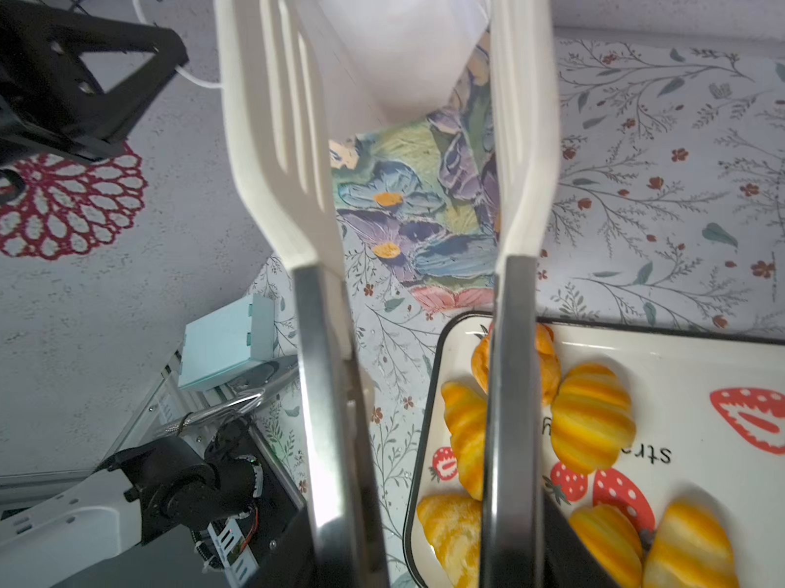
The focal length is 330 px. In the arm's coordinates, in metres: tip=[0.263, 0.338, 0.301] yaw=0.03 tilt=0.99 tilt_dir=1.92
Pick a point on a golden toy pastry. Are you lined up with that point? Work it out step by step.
Golden toy pastry: pixel (592, 421)
Spot straight below the gripper: (427, 473)
Gap right in the image ≈ 0.047 m
Gap up in the image ≈ 0.028 m
Image right, in the arm's axes = (cos(yaw), sin(yaw)) = (cos(0.03), sin(0.03)) = (1.000, 0.030)
Image up, in the arm's axes = (-sin(yaw), cos(yaw)) = (-0.030, 1.000)
Move = gap right × image right + gap up × image up = 0.047 × (1.000, 0.030) + 0.028 × (-0.030, 1.000) = (0.046, 0.029) m
Target = tip + move = (0.263, 0.338) + (0.046, 0.029) = (0.309, 0.367) m
Length of the move = √(0.046² + 0.029²) = 0.054 m
Lined up (within 0.02 m)? 0.054 ≥ 0.02, so no
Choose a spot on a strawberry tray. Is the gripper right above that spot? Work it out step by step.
Strawberry tray: pixel (756, 415)
Spot straight below the gripper: (427, 473)
Gap right in the image ≈ 0.171 m
Gap up in the image ≈ 0.031 m
Image right, in the arm's axes = (cos(yaw), sin(yaw)) = (cos(0.03), sin(0.03)) = (1.000, 0.030)
Image up, in the arm's axes = (-sin(yaw), cos(yaw)) = (-0.030, 1.000)
Move = gap right × image right + gap up × image up = 0.171 × (1.000, 0.030) + 0.031 × (-0.030, 1.000) = (0.170, 0.036) m
Target = tip + move = (0.263, 0.338) + (0.170, 0.036) = (0.433, 0.374) m
Length of the move = √(0.170² + 0.036²) = 0.174 m
Lined up (within 0.02 m)? 0.174 ≥ 0.02, so no
